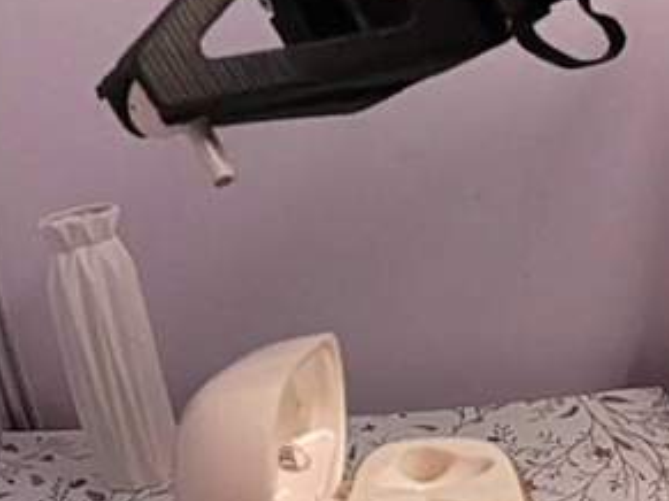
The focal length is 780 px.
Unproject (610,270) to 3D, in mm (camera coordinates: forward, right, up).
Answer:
(713, 261, -19)

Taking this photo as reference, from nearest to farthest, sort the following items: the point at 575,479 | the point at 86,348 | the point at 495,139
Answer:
the point at 575,479, the point at 86,348, the point at 495,139

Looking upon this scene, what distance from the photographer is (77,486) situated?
26.58 inches

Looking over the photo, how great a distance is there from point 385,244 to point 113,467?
12.69 inches

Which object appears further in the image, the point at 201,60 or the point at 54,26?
the point at 54,26

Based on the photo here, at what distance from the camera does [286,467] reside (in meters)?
0.077

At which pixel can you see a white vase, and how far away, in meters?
(111, 341), 0.622 meters

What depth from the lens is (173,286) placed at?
783mm

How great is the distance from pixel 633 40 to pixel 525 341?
30.5cm

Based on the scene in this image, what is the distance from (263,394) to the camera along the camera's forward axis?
80 mm

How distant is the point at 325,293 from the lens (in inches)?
29.95

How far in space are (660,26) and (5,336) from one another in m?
0.747

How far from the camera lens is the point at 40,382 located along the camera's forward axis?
0.840m

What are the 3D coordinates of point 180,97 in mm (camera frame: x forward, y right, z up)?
(161, -33, 32)

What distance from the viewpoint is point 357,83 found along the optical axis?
0.573ft

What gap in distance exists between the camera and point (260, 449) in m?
0.074

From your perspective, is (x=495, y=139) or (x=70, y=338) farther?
(x=495, y=139)

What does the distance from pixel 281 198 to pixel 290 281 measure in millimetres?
82
